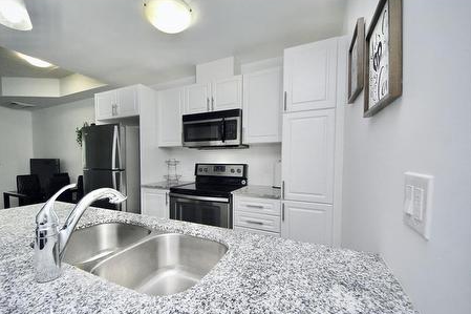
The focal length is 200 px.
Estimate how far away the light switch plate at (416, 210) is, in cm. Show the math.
Edges: (425, 174), (422, 238)
Actual size ~ 13.9 cm
Size in pixels = sqrt((425 - 422)**2 + (238 - 174)**2) = 64 px
Distance from the camera = focal length * actual size / size in pixels = 200 * 13.9 / 64 = 43.4 cm
